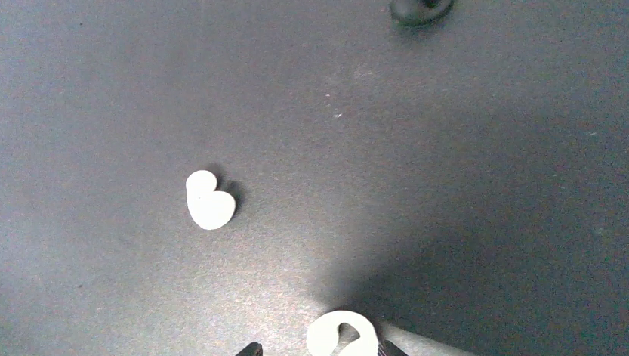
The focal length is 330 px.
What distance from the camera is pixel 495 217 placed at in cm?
11.2

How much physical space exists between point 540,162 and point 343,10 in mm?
95

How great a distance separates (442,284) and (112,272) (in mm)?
172

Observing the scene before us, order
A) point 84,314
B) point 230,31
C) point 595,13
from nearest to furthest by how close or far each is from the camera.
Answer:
point 595,13
point 230,31
point 84,314

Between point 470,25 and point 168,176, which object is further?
point 168,176

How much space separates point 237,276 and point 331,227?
0.05 meters

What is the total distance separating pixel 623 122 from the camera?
0.10 metres

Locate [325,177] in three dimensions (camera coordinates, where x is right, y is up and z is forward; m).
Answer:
(0.004, 0.000, 0.136)

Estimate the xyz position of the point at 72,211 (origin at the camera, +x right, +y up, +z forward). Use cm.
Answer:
(-14.7, -2.0, 19.6)

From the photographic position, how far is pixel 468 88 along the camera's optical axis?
11.7cm

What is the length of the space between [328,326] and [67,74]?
219 mm

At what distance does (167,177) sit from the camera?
0.553 ft

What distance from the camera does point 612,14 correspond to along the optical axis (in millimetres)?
103

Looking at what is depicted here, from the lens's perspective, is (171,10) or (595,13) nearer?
(595,13)

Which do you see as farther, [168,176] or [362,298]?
[168,176]

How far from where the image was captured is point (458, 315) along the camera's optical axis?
115 mm

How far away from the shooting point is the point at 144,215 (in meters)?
0.17

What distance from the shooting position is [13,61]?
228mm

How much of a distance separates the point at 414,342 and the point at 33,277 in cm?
23.5

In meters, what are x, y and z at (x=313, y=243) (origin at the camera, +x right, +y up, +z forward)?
(0.000, -0.027, 0.137)

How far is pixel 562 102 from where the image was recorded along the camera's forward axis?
10.6 centimetres

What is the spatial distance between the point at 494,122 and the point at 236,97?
0.11 meters

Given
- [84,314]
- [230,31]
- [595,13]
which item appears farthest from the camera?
[84,314]
